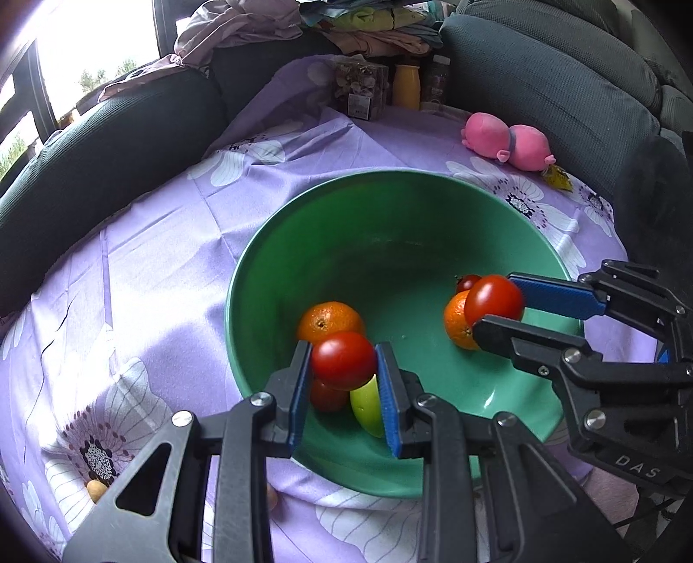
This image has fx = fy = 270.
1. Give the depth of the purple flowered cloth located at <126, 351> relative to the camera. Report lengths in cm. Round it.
16 cm
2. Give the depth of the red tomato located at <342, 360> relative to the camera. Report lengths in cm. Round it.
10 cm
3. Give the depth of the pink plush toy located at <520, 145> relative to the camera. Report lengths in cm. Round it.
35 cm
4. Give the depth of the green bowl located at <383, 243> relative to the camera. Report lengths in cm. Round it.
22 cm
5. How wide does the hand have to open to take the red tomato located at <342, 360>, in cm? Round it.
3 cm
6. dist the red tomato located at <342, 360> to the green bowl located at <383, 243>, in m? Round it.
0.14 m
